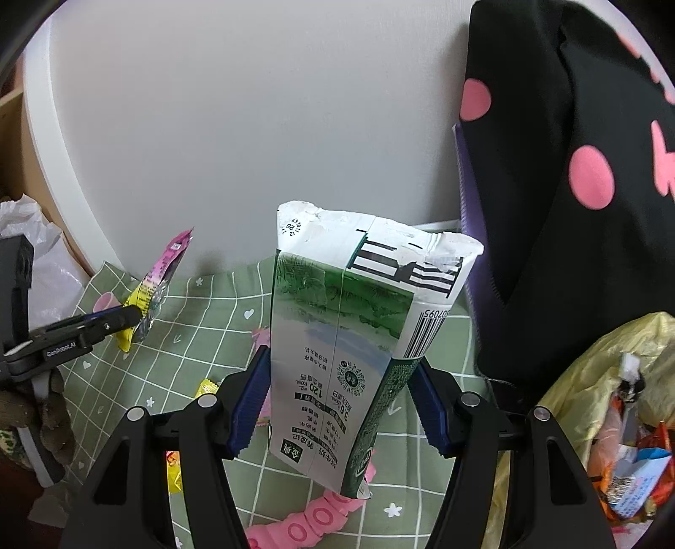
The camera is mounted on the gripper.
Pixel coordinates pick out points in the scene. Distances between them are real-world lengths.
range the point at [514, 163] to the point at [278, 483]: 302 mm
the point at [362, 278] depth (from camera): 78 mm
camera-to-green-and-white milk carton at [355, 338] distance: 84 mm
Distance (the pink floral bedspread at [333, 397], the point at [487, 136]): not in frame
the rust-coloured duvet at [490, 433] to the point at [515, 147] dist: no rust-coloured duvet in this image
